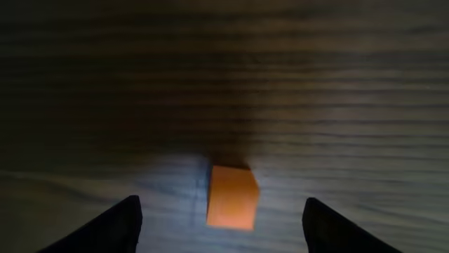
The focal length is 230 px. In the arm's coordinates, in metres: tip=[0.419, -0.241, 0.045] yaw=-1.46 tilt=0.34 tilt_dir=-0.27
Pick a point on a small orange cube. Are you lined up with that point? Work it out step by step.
Small orange cube: at (233, 187)
Going straight down, the gripper lands at: (216, 184)
Error right in the image ≈ 0.009 m
Error up in the image ≈ -0.001 m
Image right, in the arm's axes = (cos(yaw), sin(yaw)) = (cos(-1.46), sin(-1.46)) = (0.111, -0.994)
Image up, in the arm's axes = (-sin(yaw), cos(yaw)) = (0.994, 0.111)
Move = error right × image right + error up × image up = 0.009 × (0.111, -0.994) + (-0.001) × (0.994, 0.111) = (0.000, -0.009) m
Goal = tip + move = (0.419, -0.241) + (0.000, -0.009) = (0.419, -0.250) m
Distance to move = √(0.000² + (-0.009)²) = 0.009 m
Lined up (within 0.02 m)? 0.009 < 0.02, so yes
